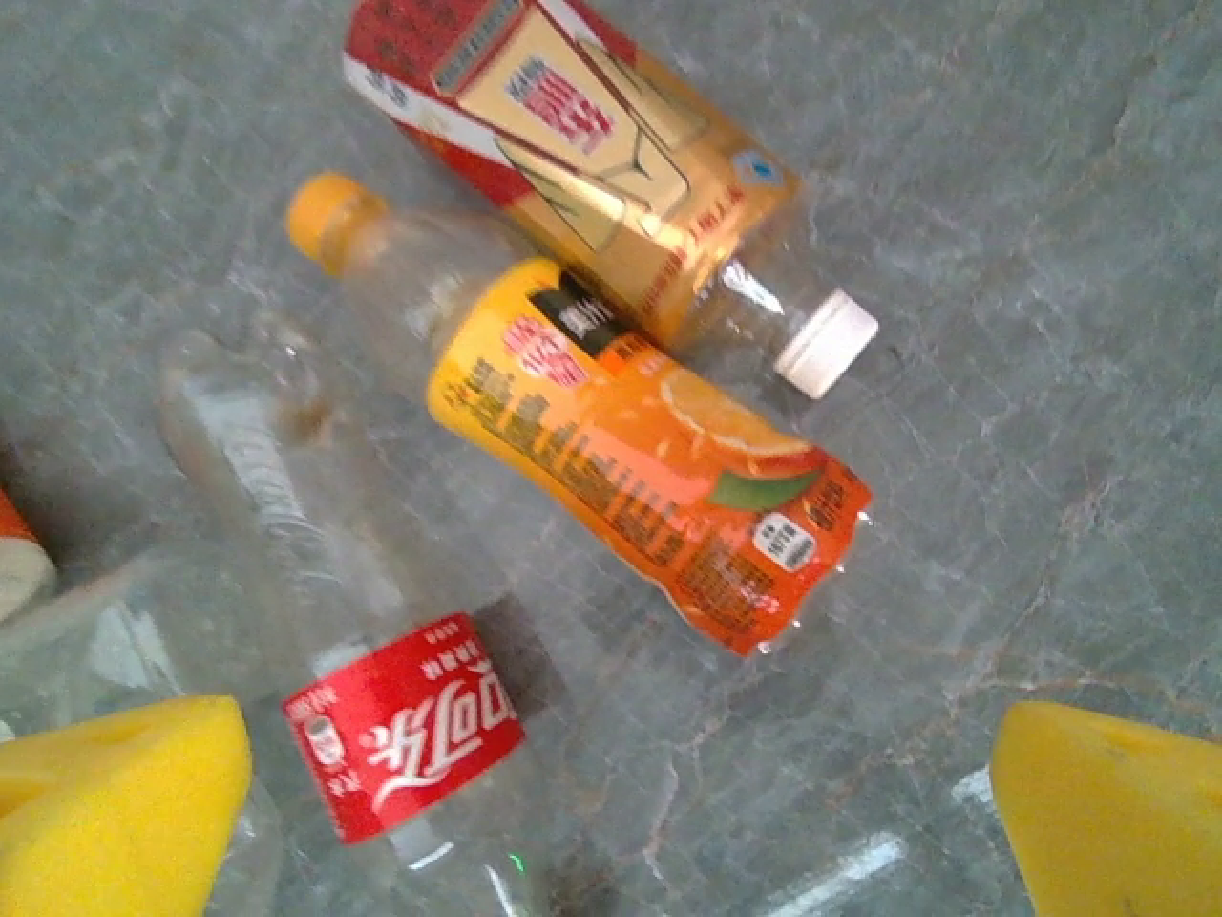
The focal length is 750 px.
**Question:** Calling sorted(objects, key=lambda o: o.y) on pixel coordinates with y pointing down, which is first, the orange juice bottle at (x=728, y=511) or the red-labelled Coca-Cola bottle at (x=401, y=717)?
**Answer:** The orange juice bottle

**Question:** Splitting the image down the middle, would the right piece hold less or more of the red-labelled Coca-Cola bottle at (x=401, y=717) than the left piece?
**Answer:** Less

**Question:** If you packed items into a bag while scanning the picture left to right, would the orange juice bottle at (x=728, y=511) go in after the red-labelled Coca-Cola bottle at (x=401, y=717)?
**Answer:** Yes

**Question:** Calling sorted(objects, key=lambda o: o.y) on pixel coordinates with y pointing down, which is last, the orange juice bottle at (x=728, y=511) or the red-labelled Coca-Cola bottle at (x=401, y=717)?
**Answer:** The red-labelled Coca-Cola bottle

